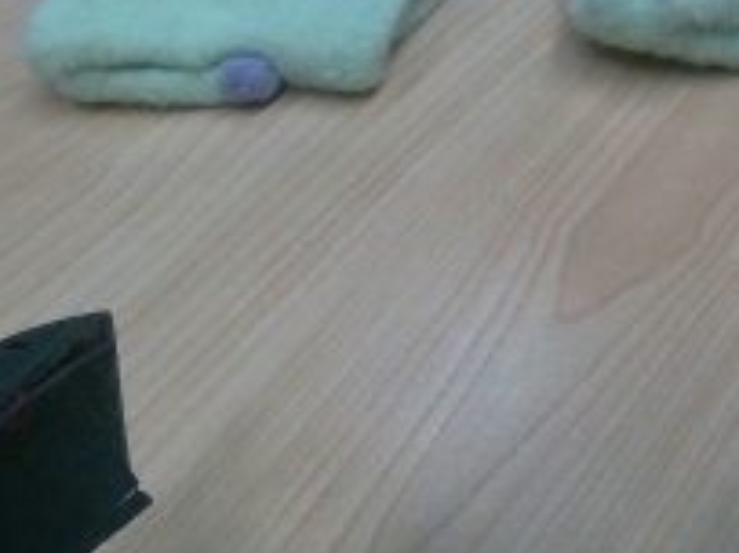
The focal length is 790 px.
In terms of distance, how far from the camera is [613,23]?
0.628 feet

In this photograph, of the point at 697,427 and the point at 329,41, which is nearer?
the point at 697,427

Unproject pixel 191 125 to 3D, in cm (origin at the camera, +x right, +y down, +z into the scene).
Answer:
(-4.9, -4.1, 22.3)

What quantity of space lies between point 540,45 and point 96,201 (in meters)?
0.12

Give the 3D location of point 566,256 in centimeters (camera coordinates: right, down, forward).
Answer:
(4.0, -0.4, 16.0)

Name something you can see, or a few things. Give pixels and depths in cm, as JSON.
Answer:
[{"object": "green glove", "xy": [245, 16], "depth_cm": 22.2}]

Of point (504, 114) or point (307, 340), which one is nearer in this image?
point (307, 340)

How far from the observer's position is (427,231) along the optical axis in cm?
17.4

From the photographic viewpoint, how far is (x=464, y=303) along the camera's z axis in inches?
6.18

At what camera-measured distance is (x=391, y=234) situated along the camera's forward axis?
0.575 feet

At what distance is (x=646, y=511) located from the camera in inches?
4.71

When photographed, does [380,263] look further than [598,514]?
Yes

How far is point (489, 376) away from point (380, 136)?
0.08m

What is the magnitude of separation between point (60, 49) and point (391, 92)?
9.3 centimetres

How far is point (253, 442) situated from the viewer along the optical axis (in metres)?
0.14

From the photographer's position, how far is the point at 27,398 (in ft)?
0.25

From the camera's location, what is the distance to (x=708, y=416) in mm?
129

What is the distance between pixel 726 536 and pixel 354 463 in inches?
2.40
